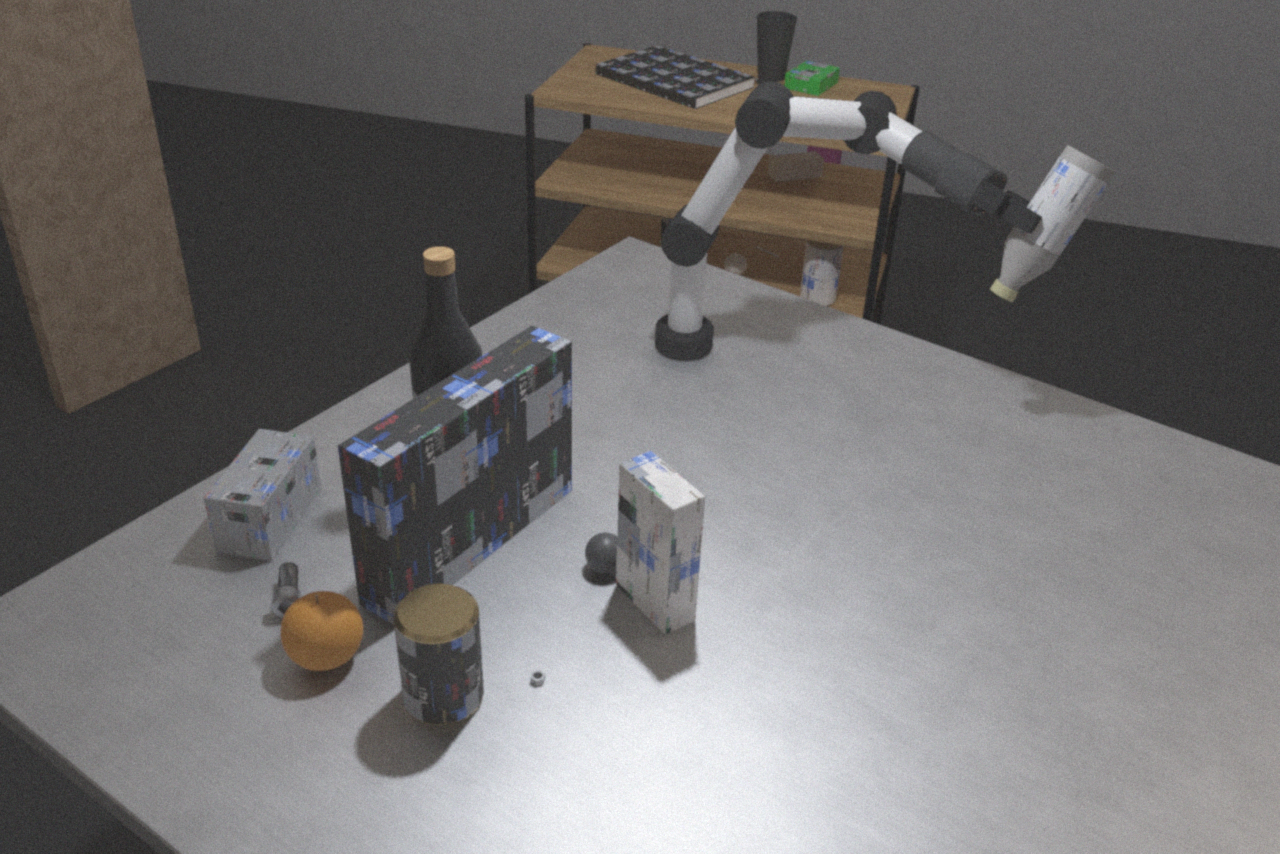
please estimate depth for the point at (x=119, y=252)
2.73 m.
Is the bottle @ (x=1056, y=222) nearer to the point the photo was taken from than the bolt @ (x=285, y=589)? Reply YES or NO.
NO.
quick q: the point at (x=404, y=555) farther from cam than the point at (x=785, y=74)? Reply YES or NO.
NO.
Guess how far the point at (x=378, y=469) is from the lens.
1.08 m.
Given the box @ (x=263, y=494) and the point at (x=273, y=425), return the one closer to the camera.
The box @ (x=263, y=494).
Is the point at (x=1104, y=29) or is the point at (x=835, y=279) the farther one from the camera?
The point at (x=1104, y=29).
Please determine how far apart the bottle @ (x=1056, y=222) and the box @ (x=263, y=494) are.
0.92 m.
